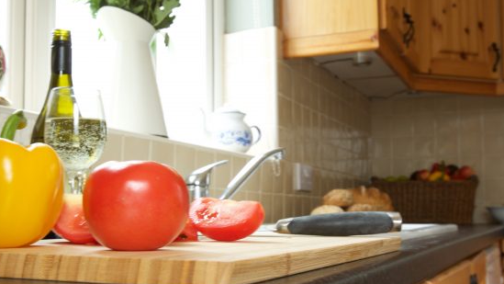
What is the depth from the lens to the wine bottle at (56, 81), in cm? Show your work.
Opposite edges: (67, 29), (43, 142)
True span across the view ≈ 16.4 cm
Apparent span = √((67 − 43)² + (142 − 29)²) = 116 px
Focal length ≈ 680 px
Distance = focal length × true span / apparent span = 680 × 16.4 / 116 = 96.1 cm
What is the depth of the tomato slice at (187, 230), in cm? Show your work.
Opposite edges: (173, 240), (197, 240)
True span across the view ≈ 2.8 cm
Apparent span = 197 − 173 = 24 px
Distance = focal length × true span / apparent span = 680 × 2.8 / 24 = 79.3 cm
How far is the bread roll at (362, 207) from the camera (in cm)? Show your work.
Opposite edges: (346, 209), (378, 209)
True span across the view ≈ 9.0 cm
Apparent span = 378 − 346 = 32 px
Distance = focal length × true span / apparent span = 680 × 9.0 / 32 = 191.2 cm
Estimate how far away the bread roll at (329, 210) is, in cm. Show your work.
Opposite edges: (310, 213), (344, 211)
True span across the view ≈ 8.8 cm
Apparent span = √((344 − 310)² + (213 − 211)²) = 34 px
Distance = focal length × true span / apparent span = 680 × 8.8 / 34 = 176.0 cm
